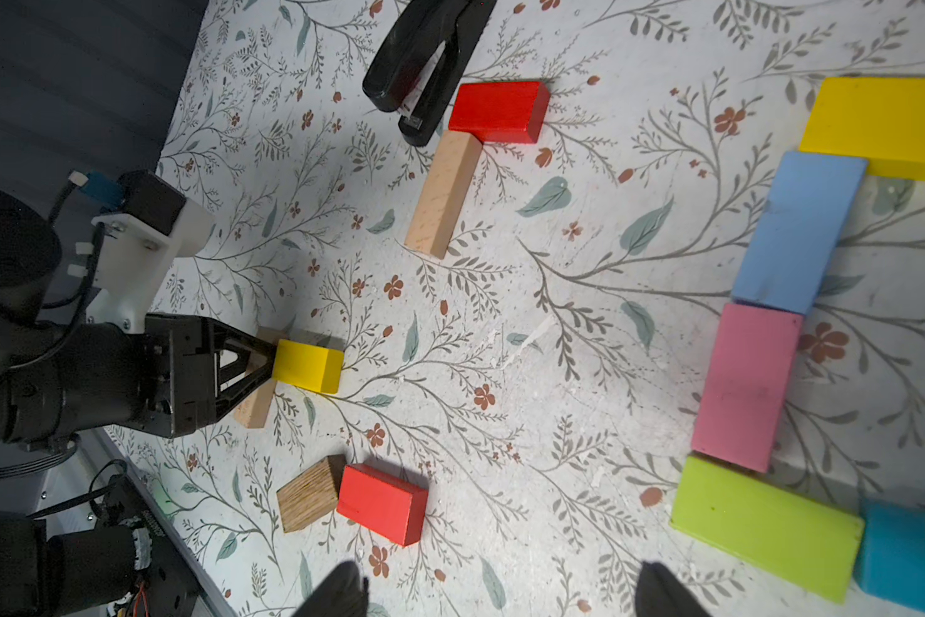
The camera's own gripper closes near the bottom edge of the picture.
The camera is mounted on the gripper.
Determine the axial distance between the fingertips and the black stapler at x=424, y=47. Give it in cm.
25.2 cm
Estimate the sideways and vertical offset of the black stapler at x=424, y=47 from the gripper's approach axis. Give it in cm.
5.2 cm left, then 12.6 cm up
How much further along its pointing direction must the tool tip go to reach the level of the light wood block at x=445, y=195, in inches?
8.5 in
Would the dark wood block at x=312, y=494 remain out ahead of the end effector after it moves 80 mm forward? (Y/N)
Y
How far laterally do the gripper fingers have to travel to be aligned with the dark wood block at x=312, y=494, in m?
0.131 m left
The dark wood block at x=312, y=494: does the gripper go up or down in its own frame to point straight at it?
down
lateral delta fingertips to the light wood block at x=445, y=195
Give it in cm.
3.9 cm left
